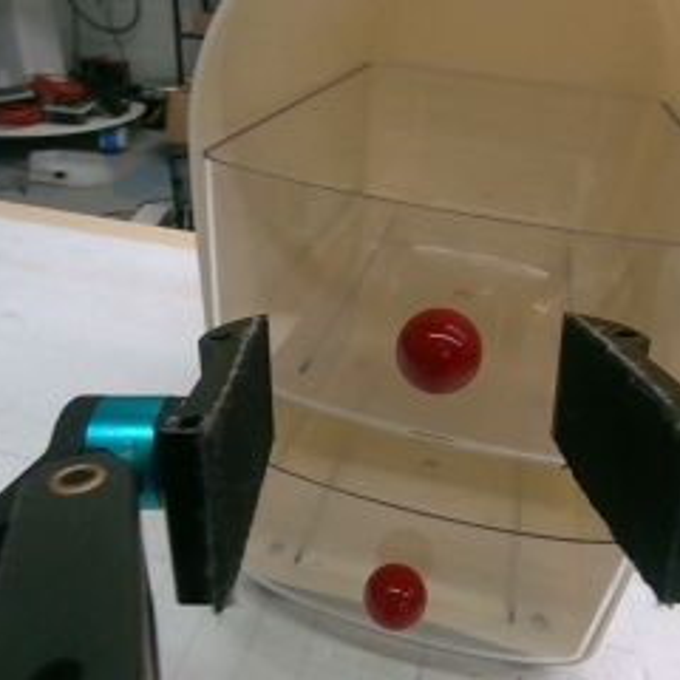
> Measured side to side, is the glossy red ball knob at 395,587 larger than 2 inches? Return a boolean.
False
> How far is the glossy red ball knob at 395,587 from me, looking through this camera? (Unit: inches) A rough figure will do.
7 inches.
